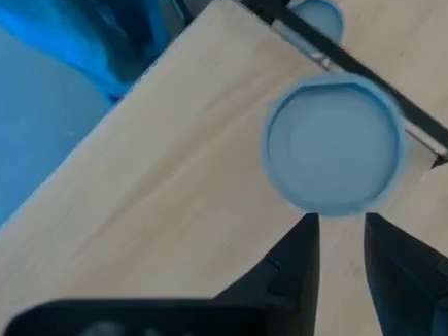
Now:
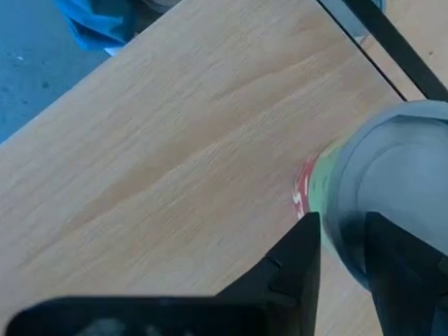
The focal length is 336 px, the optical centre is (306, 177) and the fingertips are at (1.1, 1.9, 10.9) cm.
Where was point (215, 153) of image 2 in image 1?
[211, 150]
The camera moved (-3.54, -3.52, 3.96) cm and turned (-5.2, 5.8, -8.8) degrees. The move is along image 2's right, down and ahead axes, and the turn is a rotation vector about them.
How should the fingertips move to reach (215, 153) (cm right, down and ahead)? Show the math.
In image 1: (211, 150)
Lens distortion: small
Corrected for the turn = (211, 150) rotated by (5.2, -5.8, 8.8) degrees = (180, 100)
Parallax in y = 100 − 153 = -53 px
Pixels from centre = 100 − 177 = -77 px
Depth = (focal length × move down − pixels from centre × move ahead) / parallax = (336 × (-3.52) − (-77) × 3.96) / (-53) = (-1182.72 − (-304.92)) / (-53) = -877.8 / (-53) = 16.6 cm
Right of the camera = (x − centre x) × depth / focal length = (215 − 306) × 16.6 / 336 = -4.5 cm
Down from the camera = (y − centre y) × depth / focal length = (153 − 177) × 16.6 / 336 = -1.2 cm
From the fingertips = (right, down, depth) − fingertips = (-4.5, -1.2, 16.6) − (1.1, 1.9, 10.9) = (-5.6, -3.1, 5.7) cm
Between the fingers? no
